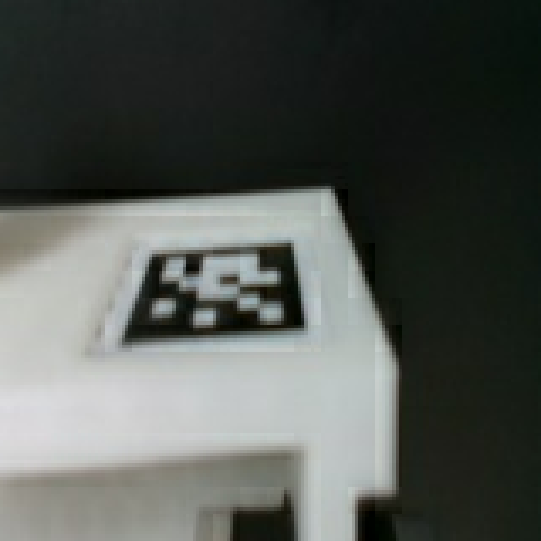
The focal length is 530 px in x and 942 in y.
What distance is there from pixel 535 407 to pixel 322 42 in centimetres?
6.1

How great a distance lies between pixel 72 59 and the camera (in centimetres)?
9.7

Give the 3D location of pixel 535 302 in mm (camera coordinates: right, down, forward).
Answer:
(53, 4, 106)

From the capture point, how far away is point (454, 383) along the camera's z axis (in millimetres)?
109

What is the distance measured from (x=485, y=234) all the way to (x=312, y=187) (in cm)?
3.4

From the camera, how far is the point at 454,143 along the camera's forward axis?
101 mm

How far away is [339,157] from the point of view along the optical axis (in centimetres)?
10.1

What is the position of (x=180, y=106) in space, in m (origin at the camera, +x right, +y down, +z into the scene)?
(-0.017, -0.017, 0.098)

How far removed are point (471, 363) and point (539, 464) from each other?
2.0cm

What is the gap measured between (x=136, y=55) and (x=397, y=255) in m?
0.05

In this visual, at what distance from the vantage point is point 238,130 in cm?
9.9

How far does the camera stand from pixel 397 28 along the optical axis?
0.319 feet

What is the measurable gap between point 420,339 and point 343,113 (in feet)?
0.10

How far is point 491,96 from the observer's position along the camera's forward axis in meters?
0.10

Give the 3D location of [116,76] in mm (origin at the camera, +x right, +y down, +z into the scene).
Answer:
(-28, -20, 97)

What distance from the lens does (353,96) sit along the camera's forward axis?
9.9cm

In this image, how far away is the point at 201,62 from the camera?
0.10m
